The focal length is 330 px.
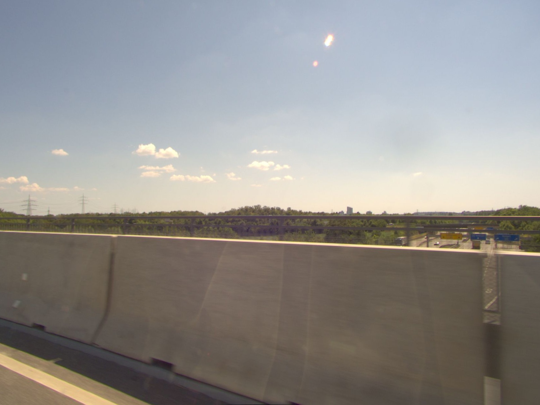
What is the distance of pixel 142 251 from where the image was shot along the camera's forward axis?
11.2 ft

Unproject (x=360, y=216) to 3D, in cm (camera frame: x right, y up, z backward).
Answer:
(142, -22, -530)

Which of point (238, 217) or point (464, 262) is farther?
point (238, 217)

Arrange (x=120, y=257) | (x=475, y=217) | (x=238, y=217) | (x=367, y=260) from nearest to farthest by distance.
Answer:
(x=120, y=257)
(x=475, y=217)
(x=367, y=260)
(x=238, y=217)

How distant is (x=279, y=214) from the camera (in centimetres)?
604

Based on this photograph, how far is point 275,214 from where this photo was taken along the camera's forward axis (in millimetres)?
6049

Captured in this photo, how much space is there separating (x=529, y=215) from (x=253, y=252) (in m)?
4.19

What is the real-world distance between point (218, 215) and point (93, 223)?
3960 millimetres

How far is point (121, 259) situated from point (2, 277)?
2.57 metres

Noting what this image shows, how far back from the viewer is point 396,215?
16.4 ft

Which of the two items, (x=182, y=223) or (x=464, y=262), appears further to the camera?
(x=182, y=223)

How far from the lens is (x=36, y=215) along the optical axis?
9.50 metres

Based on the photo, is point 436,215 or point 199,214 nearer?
point 436,215

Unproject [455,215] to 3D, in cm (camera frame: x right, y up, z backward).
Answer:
(254, -18, -464)

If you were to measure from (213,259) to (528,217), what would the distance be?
5366cm

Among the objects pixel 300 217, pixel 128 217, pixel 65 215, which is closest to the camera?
pixel 300 217

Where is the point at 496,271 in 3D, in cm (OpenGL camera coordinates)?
(285, -84, -427)

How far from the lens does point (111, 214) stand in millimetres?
8291

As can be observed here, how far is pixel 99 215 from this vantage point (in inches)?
329

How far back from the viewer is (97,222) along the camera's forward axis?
27.7ft

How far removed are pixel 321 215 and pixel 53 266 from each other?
3.96 meters

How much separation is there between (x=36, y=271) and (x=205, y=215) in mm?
3120

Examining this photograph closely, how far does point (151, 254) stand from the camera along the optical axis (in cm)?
334
